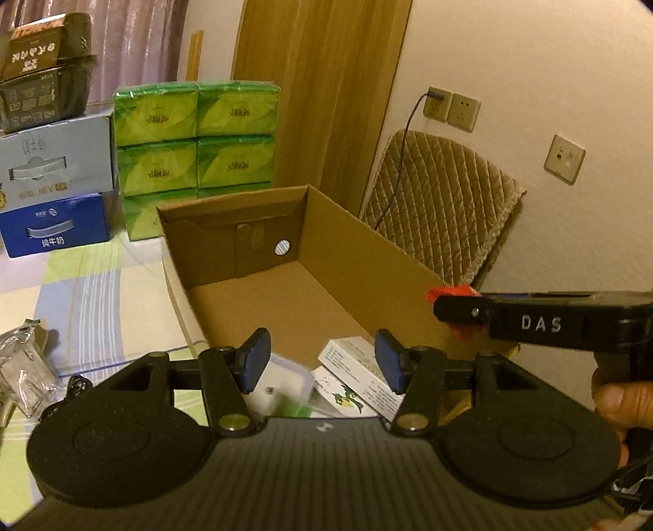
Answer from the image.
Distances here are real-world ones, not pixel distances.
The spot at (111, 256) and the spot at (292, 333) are 31.8 cm apart.
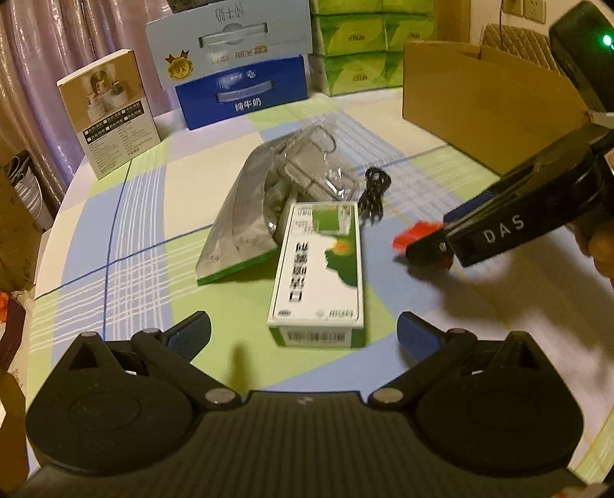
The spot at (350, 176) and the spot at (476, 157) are 18.9 cm apart.
